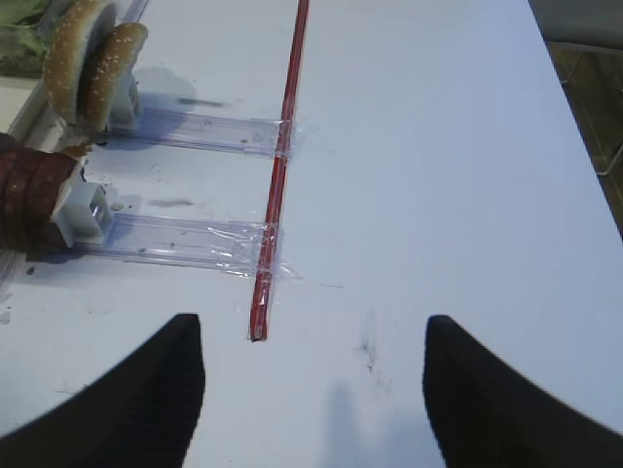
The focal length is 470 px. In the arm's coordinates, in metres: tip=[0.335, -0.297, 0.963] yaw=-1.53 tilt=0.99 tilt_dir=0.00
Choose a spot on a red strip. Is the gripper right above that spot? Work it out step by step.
Red strip: pixel (282, 166)
Where the gripper would land: (291, 457)
Offset right in the image: about -0.012 m
Offset up in the image: about 0.200 m
Image right, in the arm's axes = (cos(yaw), sin(yaw)) = (cos(-1.53), sin(-1.53)) = (0.041, -0.999)
Image up, in the arm's axes = (-sin(yaw), cos(yaw)) = (0.999, 0.041)
Move = offset right * image right + offset up * image up = -0.012 * (0.041, -0.999) + 0.200 * (0.999, 0.041) = (0.199, 0.020) m
Target = tip + move = (0.335, -0.297) + (0.199, 0.020) = (0.534, -0.277) m
Distance to move = sqrt(0.199^2 + 0.020^2) = 0.200 m
Lined up (within 0.02 m)? 0.200 >= 0.02, so no
